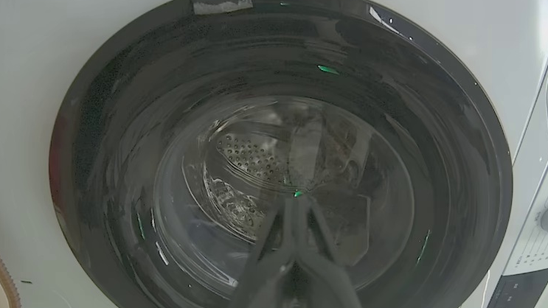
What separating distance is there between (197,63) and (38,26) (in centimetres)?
16.7

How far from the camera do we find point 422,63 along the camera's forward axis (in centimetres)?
30.4

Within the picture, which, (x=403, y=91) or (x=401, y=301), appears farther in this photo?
(x=401, y=301)

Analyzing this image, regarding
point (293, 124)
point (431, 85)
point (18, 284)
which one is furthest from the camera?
point (18, 284)

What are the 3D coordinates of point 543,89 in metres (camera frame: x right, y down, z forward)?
(0.272, -0.066, 0.349)

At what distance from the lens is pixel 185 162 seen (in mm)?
421

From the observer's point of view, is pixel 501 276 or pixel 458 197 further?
pixel 501 276

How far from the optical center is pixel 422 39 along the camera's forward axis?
30.0 centimetres

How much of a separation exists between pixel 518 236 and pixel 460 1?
0.314 metres

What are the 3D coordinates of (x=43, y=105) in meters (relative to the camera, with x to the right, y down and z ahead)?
(-0.242, -0.050, 0.401)

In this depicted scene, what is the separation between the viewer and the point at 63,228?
42.9 cm

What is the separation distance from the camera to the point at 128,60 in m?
0.330

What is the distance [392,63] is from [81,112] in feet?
0.949

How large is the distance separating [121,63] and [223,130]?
0.123 metres

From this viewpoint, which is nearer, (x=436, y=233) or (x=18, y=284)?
(x=436, y=233)

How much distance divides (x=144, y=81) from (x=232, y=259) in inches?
10.98

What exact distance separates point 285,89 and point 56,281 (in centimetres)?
45.2

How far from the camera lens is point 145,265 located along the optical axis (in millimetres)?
456

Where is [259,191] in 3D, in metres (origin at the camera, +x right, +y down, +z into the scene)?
(-0.019, 0.049, 0.471)

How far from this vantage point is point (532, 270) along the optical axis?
473mm

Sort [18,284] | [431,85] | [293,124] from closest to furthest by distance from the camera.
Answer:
1. [431,85]
2. [293,124]
3. [18,284]

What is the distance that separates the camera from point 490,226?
1.235ft

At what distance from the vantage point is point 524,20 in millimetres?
316
